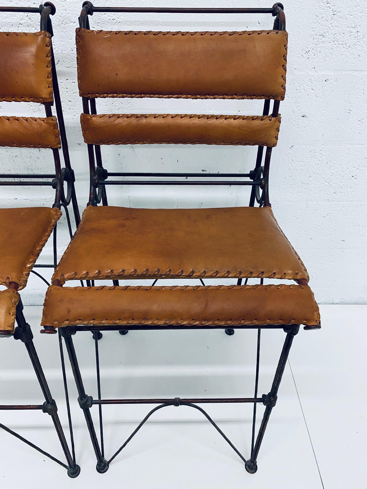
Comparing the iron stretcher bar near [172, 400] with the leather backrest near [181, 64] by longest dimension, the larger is the leather backrest.
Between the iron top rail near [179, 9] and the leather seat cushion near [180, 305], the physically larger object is the leather seat cushion.
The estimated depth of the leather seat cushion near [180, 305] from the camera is 0.882 m.
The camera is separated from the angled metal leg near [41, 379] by 0.982 m.
